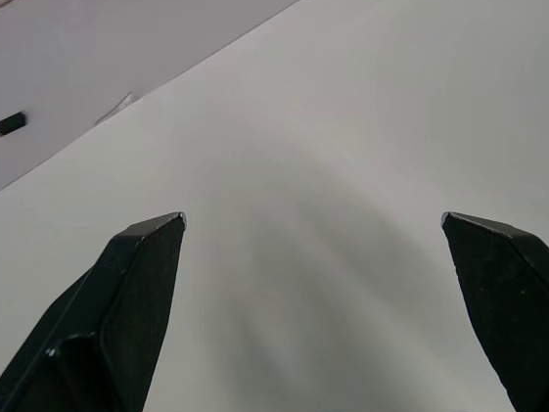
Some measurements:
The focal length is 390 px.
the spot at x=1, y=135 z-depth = 326mm
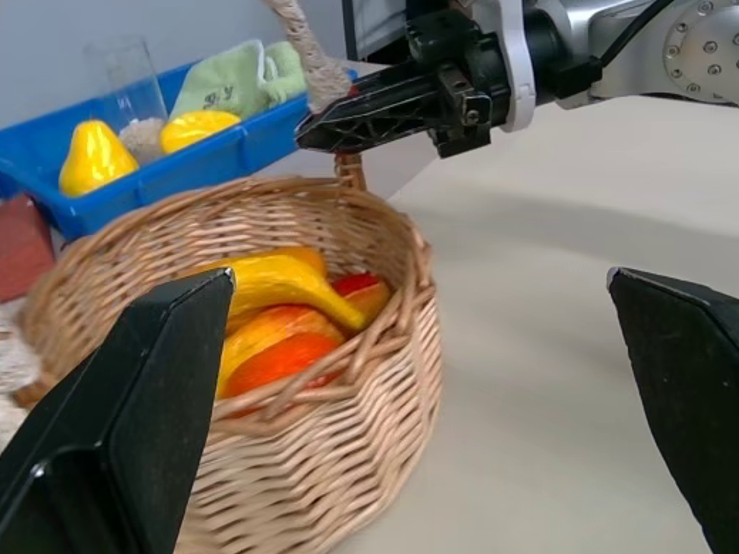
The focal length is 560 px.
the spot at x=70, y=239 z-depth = 493mm
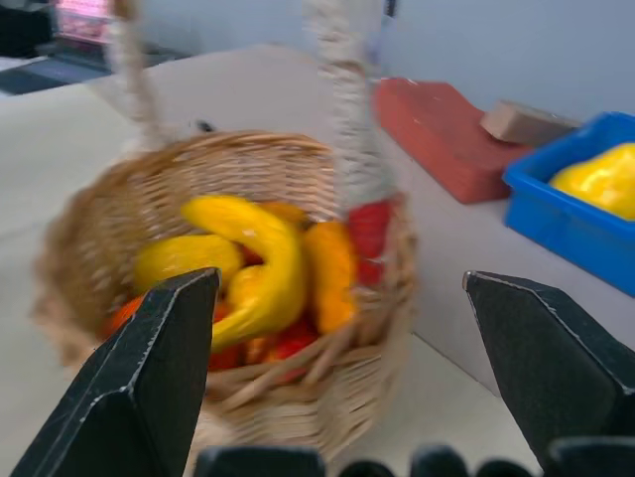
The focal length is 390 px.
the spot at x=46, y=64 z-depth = 853mm
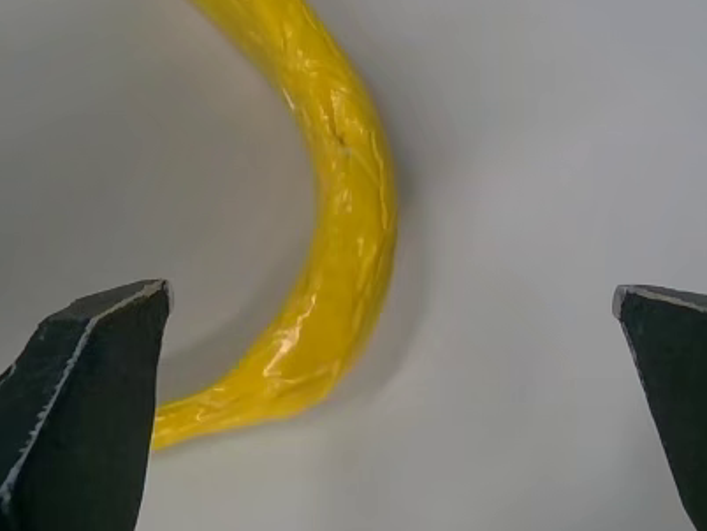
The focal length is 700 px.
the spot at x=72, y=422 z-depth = 67mm
